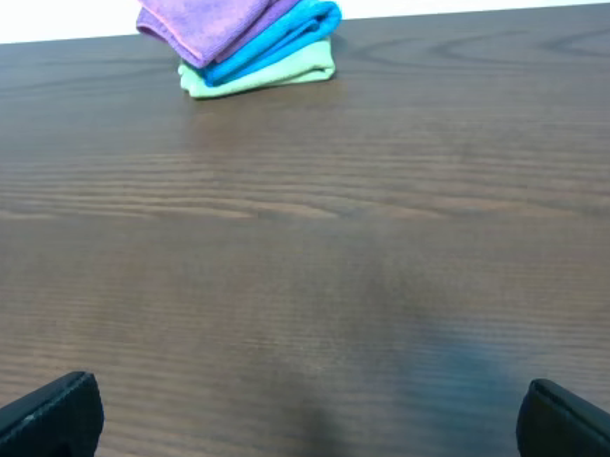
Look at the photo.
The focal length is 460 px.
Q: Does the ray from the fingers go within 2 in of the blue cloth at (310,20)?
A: nope
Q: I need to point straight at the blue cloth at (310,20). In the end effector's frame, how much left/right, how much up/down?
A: right by 4 mm, then up by 68 mm
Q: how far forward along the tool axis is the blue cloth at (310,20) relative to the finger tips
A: 419 mm
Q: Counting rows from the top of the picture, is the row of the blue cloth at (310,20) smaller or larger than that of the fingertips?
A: smaller
